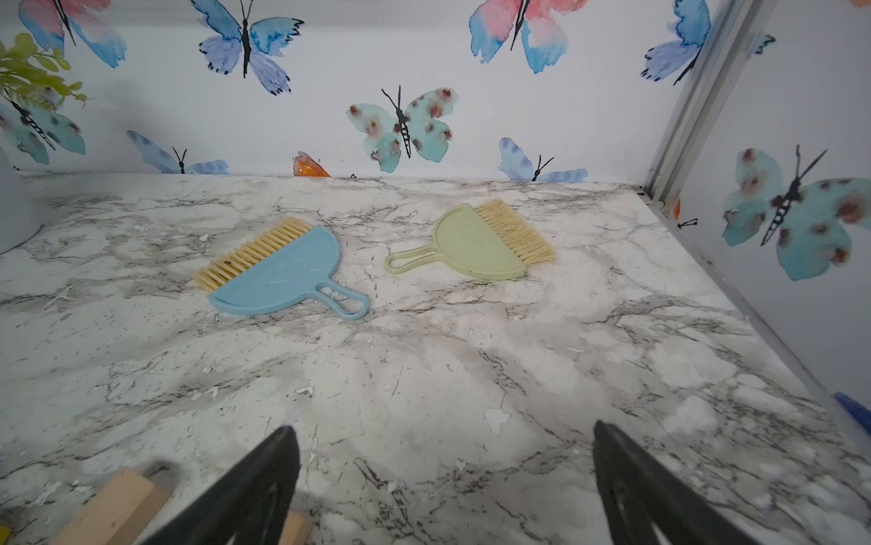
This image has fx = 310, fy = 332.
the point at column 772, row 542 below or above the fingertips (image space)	below
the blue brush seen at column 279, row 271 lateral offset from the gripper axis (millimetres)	left by 149
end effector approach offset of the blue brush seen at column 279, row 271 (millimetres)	189
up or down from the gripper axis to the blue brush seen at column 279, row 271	down
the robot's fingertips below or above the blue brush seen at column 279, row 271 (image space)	below
